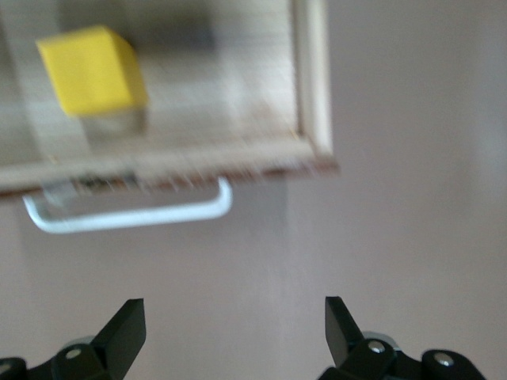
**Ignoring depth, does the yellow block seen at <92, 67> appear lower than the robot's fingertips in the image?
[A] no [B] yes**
[A] no

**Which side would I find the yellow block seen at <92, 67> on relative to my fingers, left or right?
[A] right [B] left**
[B] left

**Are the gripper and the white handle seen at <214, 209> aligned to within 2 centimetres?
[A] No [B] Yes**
[A] No

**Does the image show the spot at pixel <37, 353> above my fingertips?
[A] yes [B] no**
[B] no

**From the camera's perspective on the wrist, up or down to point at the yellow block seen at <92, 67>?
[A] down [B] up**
[B] up

